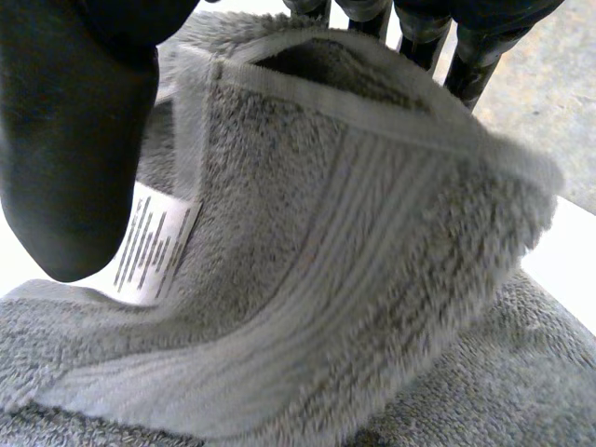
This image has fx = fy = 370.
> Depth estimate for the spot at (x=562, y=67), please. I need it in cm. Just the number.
58.4
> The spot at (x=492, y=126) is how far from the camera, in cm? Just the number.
68.4
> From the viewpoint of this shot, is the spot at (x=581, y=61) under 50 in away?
Yes.
